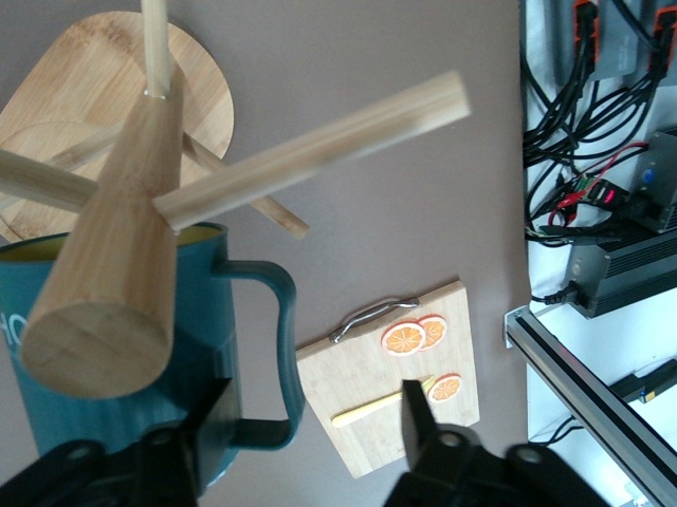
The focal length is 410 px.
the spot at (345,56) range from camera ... 13.2 inches
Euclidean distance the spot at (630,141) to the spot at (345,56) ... 14.6 inches
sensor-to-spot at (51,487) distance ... 3.7 inches
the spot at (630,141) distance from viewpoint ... 18.9 inches
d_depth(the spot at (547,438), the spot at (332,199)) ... 18.6 inches
